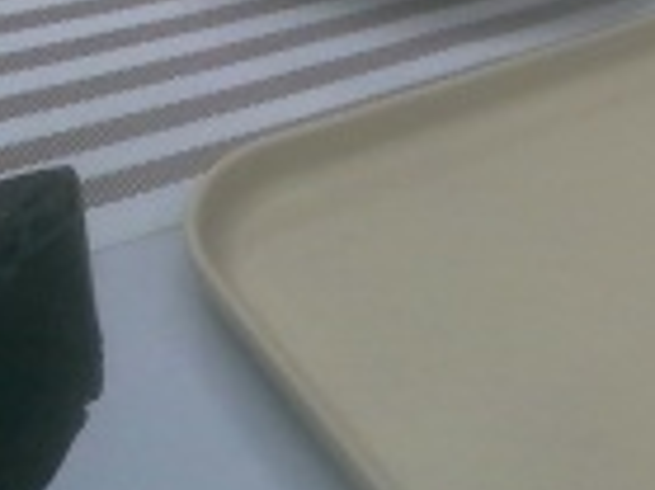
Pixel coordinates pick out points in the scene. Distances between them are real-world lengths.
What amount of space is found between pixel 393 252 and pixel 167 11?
0.133 meters

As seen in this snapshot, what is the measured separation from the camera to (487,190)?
25.3 centimetres

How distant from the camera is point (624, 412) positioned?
0.658 ft

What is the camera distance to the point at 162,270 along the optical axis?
0.772 feet

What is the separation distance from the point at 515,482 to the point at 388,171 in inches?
3.73

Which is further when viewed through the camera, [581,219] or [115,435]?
[581,219]

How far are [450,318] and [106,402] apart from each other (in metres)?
0.071

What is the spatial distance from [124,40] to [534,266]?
5.82 inches

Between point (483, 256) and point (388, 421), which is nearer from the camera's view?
point (388, 421)

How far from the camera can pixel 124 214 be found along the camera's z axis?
0.818ft

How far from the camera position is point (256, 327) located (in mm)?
203

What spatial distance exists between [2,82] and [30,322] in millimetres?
222

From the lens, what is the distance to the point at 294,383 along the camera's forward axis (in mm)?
192

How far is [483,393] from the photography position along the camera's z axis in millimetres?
204

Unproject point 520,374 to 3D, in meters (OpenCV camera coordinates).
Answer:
(0.040, 0.026, 0.208)

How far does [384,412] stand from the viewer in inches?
7.87

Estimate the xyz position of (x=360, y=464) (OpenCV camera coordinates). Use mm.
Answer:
(6, 37, 180)

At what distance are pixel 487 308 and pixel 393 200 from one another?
0.041 meters

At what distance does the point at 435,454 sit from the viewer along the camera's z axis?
0.193m

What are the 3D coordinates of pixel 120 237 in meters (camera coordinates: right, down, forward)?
(-0.046, -0.002, 0.244)
